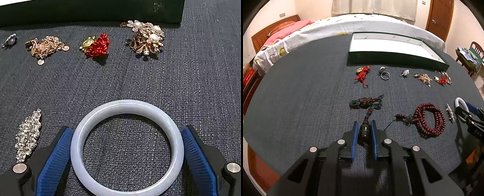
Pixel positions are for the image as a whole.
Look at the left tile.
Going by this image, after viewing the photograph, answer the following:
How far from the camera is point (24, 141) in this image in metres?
0.122

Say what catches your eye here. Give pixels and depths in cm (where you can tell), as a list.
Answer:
- pearl brooch (147,39): 17.1 cm
- pale bangle (127,150)
- slim rhinestone brooch (29,134): 12.6 cm
- open green box (77,10): 20.3 cm

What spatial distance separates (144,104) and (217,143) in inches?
2.28

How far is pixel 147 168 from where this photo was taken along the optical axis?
0.373ft

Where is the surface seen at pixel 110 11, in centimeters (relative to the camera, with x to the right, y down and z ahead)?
(-1.1, -9.5, 20.0)

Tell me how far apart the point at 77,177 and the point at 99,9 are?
6.74 inches

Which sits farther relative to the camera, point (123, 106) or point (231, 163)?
point (123, 106)

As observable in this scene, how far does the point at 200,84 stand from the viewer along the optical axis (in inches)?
5.92

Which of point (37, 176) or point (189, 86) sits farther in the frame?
point (189, 86)

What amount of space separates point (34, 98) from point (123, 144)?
0.084 m

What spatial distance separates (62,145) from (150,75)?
0.301ft

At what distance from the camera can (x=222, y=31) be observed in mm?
195

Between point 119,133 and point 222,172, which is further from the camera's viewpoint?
point 119,133

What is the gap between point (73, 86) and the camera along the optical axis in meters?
0.158

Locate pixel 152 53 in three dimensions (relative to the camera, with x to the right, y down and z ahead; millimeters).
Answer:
(29, -41, 176)

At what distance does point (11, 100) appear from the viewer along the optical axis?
152 millimetres

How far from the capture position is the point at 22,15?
0.214 metres

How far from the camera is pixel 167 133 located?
0.396ft
